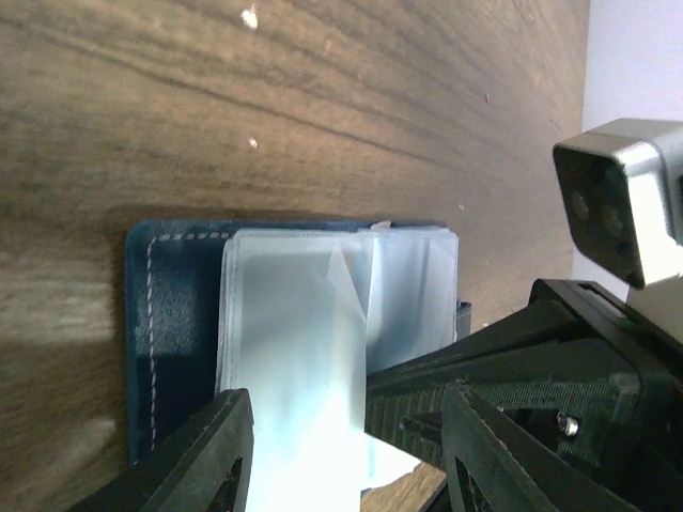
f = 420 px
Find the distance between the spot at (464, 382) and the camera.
12.7cm
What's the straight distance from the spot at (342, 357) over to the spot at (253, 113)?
7.3cm
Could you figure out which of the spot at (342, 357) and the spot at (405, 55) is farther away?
The spot at (405, 55)
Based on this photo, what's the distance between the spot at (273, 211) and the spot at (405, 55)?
9.9cm
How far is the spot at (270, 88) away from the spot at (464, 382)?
10.2cm
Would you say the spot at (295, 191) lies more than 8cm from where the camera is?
Yes
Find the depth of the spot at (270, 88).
11.2cm
